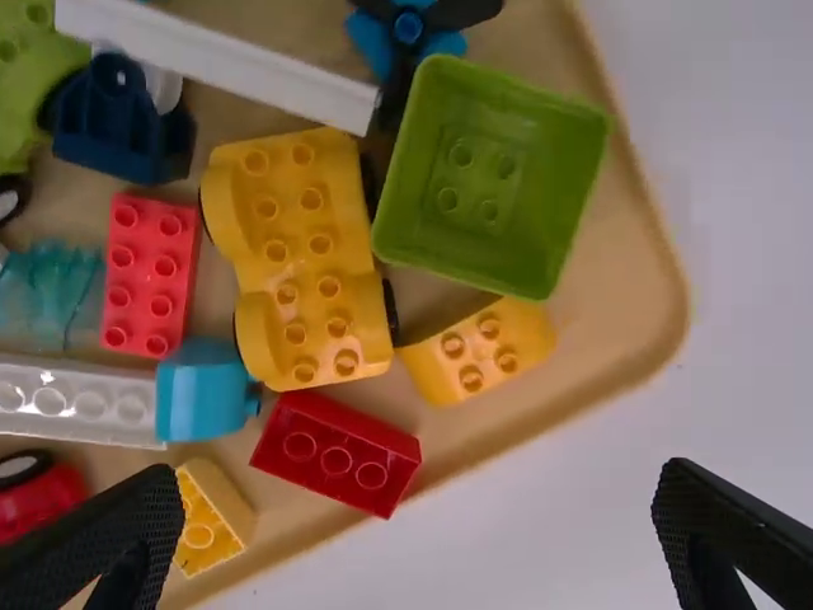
Q1. Determine whether the yellow curved block at (480, 348) or the white long beam is closer to the camera.
a: the yellow curved block
b: the white long beam
A1. b

Q2. How far from the red block at (337, 455) is the yellow curved block at (480, 348)?
a: 4.2 cm
b: 13.3 cm
c: 7.5 cm
A2. c

Q3. I'm wondering whether the yellow curved block at (480, 348) is less wide than 5.7 cm.
a: No
b: Yes
A3. b

Q4. Width of the red studded brick please.
a: 3.3 cm
b: 6.9 cm
c: 1.6 cm
d: 14.2 cm
A4. a

